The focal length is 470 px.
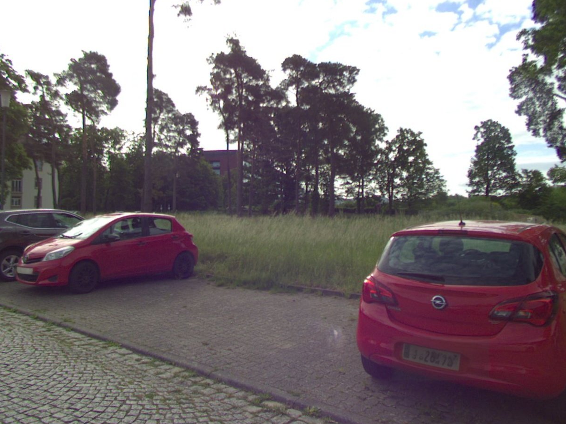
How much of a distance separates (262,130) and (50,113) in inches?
1372

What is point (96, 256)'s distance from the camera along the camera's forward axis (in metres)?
8.67

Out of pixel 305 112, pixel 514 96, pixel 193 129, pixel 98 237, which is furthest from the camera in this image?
pixel 193 129

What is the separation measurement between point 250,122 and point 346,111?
10460 mm

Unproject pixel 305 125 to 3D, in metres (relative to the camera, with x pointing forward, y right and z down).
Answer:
(54.64, 2.49, -9.86)

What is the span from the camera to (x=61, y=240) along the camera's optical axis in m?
8.87

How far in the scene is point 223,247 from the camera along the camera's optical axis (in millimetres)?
14552

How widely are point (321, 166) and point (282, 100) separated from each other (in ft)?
53.6

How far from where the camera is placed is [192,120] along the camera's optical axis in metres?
77.6

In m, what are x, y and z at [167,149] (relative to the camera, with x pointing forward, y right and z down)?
(75.80, -19.28, -10.01)

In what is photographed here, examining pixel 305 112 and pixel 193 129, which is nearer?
pixel 305 112

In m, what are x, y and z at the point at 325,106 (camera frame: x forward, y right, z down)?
(52.45, 4.63, -11.43)

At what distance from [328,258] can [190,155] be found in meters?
66.0

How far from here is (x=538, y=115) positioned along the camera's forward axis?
44.6 meters

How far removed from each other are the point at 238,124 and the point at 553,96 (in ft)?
94.5

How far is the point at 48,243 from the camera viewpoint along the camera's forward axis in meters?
8.72

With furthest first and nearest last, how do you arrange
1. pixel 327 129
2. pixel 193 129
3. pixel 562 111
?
1. pixel 193 129
2. pixel 327 129
3. pixel 562 111

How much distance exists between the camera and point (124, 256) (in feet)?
30.1

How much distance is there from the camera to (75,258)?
833 cm

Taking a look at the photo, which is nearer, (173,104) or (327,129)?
(327,129)

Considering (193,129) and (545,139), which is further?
(193,129)

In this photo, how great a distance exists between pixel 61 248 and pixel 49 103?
64960 millimetres

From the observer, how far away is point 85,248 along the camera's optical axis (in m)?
8.53
